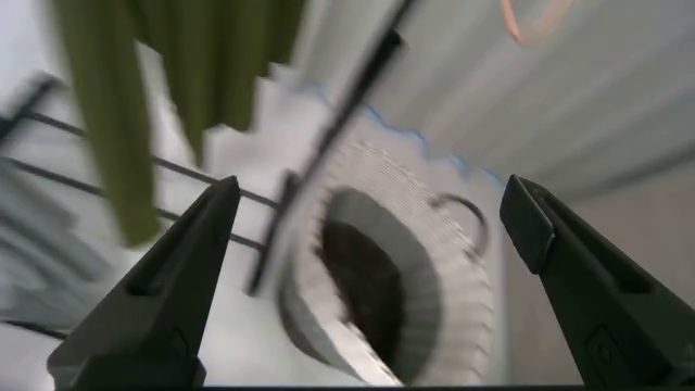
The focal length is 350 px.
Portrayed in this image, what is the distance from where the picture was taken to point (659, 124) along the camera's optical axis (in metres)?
1.091

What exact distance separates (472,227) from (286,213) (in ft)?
2.517

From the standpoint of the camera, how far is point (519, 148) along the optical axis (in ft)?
4.390

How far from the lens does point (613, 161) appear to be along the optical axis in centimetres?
124.7

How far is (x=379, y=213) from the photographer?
2.941 feet

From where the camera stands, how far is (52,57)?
39.73 inches

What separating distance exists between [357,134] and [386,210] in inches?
22.32

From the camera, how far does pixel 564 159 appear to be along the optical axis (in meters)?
1.320

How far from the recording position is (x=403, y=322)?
912 mm

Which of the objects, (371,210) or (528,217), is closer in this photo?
(528,217)

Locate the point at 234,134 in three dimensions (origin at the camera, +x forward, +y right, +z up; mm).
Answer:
(1135, -358, 194)

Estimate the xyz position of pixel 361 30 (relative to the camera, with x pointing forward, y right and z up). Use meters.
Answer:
(1.078, 0.049, 0.501)

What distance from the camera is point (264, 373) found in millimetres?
894

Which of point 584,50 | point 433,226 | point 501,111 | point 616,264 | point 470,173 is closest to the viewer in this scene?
point 616,264

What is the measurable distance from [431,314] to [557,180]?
0.949m

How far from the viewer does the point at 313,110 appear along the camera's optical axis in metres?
1.309

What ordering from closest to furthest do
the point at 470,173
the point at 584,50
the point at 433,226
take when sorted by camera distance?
the point at 433,226
the point at 584,50
the point at 470,173

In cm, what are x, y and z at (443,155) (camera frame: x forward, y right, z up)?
(146.9, 41.1, 16.1)

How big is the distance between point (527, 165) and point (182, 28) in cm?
136.1

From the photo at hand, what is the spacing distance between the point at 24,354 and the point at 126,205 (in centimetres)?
50.6

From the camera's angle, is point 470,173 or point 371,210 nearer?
point 371,210

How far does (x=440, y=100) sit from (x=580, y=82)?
42.9 cm

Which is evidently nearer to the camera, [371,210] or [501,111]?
[371,210]
